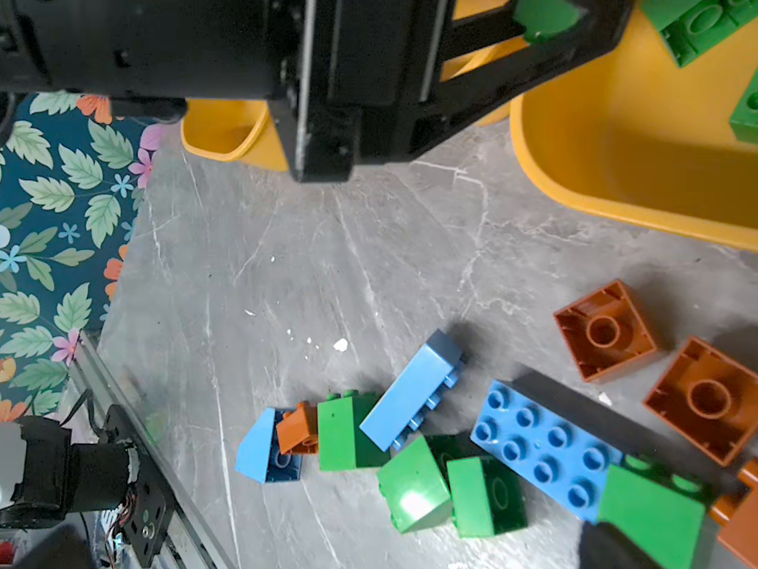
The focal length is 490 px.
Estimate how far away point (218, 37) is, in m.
0.110
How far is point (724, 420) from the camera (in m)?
0.183
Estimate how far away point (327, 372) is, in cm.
36.1
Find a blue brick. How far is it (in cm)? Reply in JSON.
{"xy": [559, 457], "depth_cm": 21.8}
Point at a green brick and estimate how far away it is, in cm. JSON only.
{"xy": [485, 488], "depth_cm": 22.7}
